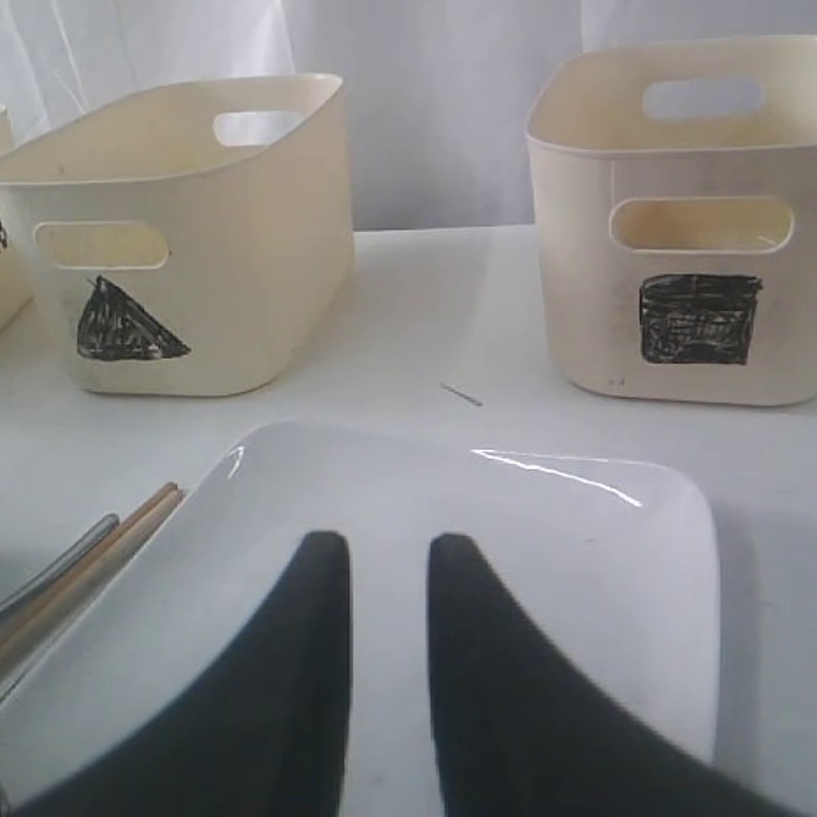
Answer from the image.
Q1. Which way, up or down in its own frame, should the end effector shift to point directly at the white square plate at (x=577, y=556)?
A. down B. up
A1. A

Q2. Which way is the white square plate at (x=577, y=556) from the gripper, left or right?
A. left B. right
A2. B

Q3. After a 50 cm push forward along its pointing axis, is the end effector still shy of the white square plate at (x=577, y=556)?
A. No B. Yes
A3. A

